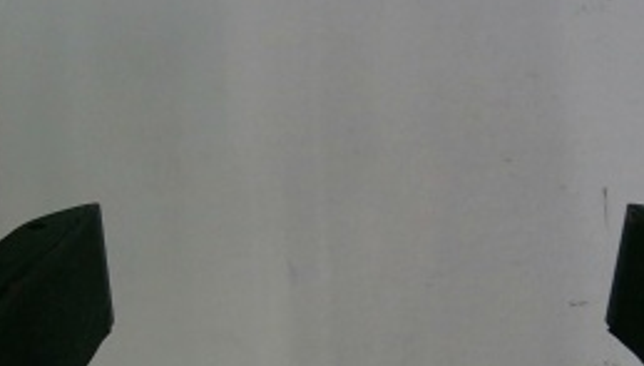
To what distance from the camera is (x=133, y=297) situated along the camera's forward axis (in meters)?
0.209

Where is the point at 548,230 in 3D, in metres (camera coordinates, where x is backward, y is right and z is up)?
(-0.213, 0.088, -0.019)

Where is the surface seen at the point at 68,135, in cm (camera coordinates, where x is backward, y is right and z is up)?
(-20.9, -9.9, 1.8)

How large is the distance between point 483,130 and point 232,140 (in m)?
0.098

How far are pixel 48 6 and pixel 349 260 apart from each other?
0.154 meters

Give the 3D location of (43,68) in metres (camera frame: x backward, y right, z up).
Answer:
(-0.210, -0.109, 0.045)

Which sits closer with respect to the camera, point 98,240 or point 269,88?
point 98,240

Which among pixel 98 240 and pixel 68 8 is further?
pixel 68 8

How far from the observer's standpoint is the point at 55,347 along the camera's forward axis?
3.01 inches

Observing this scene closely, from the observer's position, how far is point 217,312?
209 mm

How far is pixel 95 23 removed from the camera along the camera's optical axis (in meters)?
0.211

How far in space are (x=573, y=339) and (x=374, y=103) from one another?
0.397 ft

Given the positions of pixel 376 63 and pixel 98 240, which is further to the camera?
pixel 376 63

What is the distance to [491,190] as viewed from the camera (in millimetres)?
213

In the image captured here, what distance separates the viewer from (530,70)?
214 millimetres

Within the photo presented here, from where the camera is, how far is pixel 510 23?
21.4 cm

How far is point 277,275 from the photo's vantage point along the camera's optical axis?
21.0 centimetres

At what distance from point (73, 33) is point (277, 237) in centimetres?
11.3

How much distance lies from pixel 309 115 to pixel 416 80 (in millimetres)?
44

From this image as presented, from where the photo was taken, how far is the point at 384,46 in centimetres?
21.3

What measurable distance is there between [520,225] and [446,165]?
0.123ft
